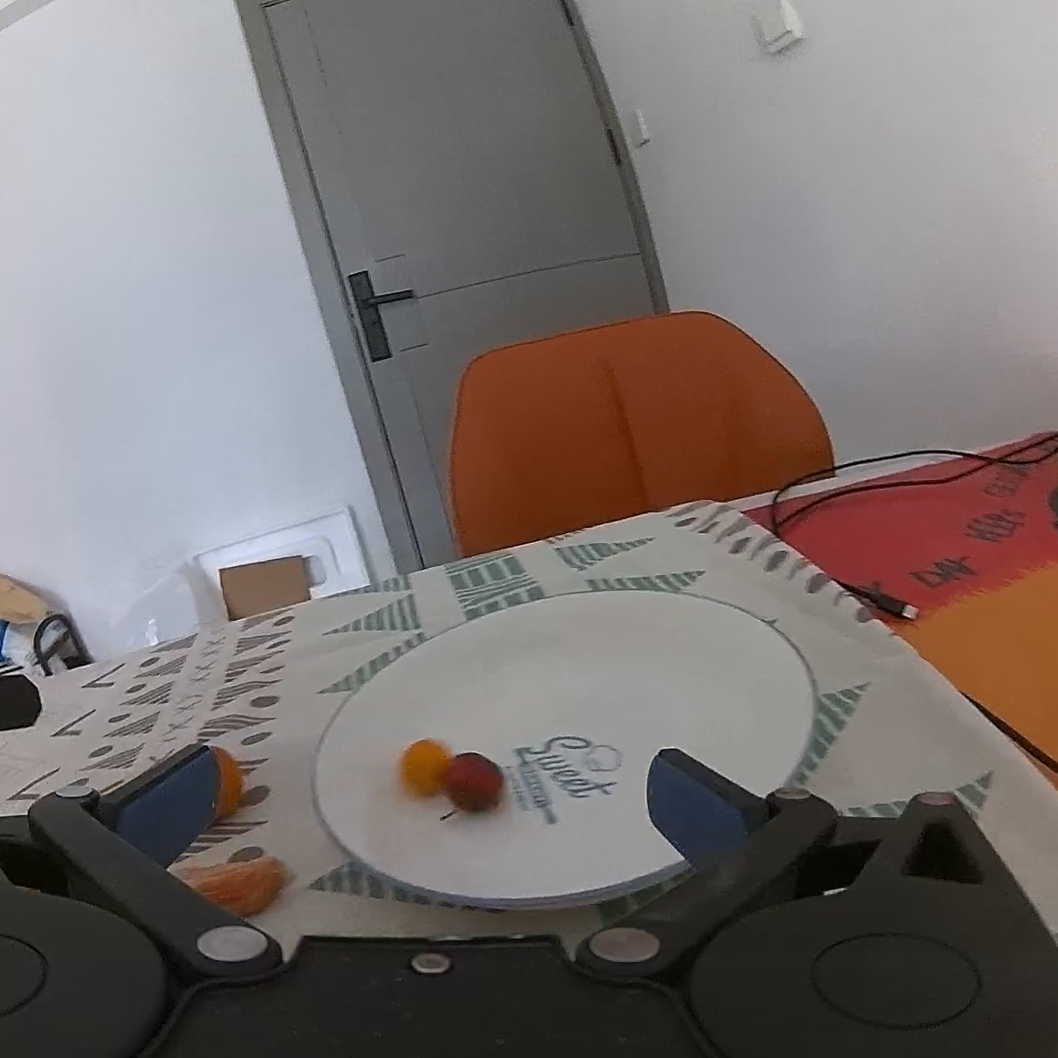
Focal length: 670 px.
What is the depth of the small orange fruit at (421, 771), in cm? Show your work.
Real size ≈ 2.5 cm
Opposite edges: (413, 796), (432, 740)
Size in pixels = sqrt((432 - 413)^2 + (796 - 740)^2) = 59 px
Distance from the camera = focal length * real size / size in pixels = 670 * 2.5 / 59 = 28.4 cm
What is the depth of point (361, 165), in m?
1.438
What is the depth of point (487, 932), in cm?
21.0
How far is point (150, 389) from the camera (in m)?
1.616
